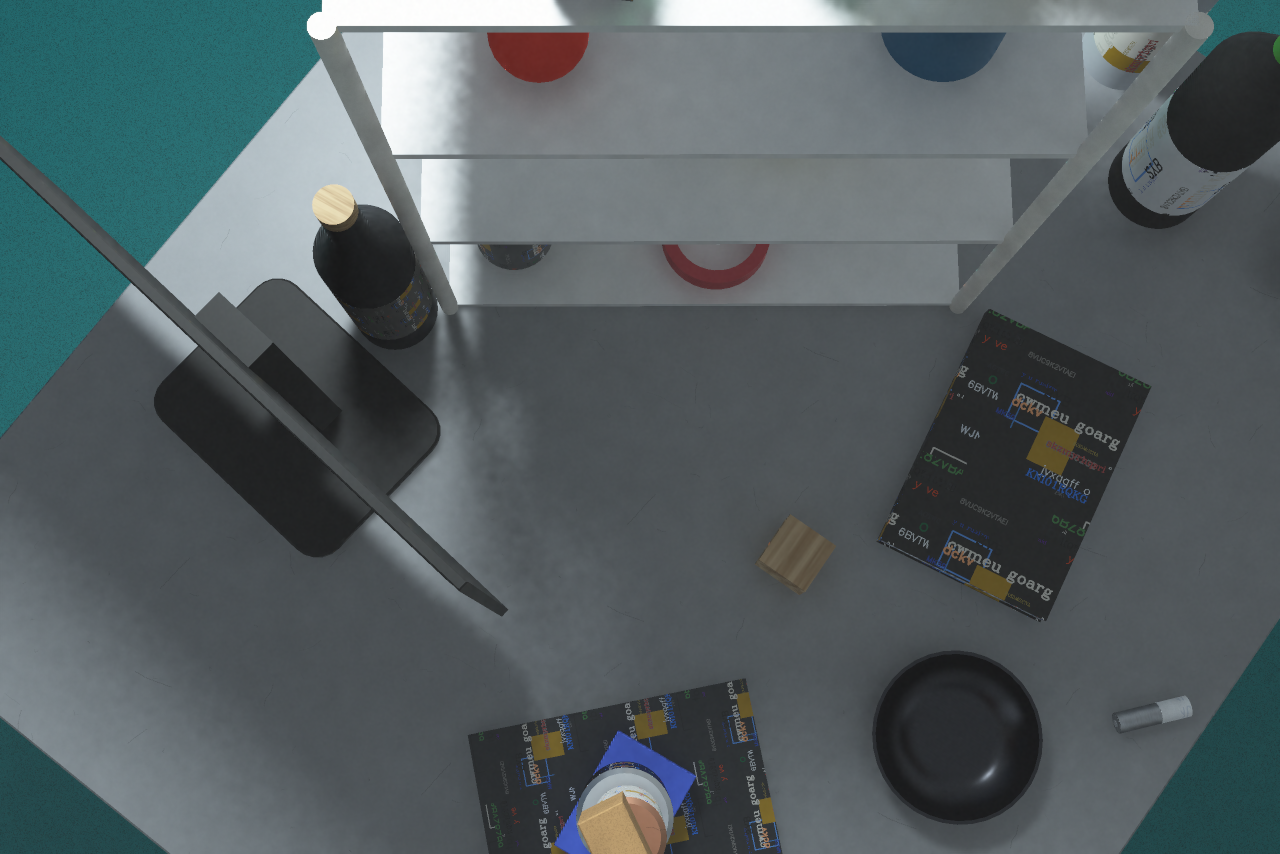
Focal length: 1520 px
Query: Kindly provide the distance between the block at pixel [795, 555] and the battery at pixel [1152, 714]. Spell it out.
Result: Thirty-four centimetres
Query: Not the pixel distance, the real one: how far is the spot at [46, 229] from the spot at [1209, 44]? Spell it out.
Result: One hundred seventy-four centimetres
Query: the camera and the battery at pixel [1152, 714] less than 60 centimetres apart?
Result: No
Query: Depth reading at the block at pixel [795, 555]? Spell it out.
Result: One hundred thirty centimetres
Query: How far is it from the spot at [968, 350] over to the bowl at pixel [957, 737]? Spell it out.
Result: Thirty-four centimetres
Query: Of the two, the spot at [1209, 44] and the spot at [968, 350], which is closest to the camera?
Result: The spot at [968, 350]
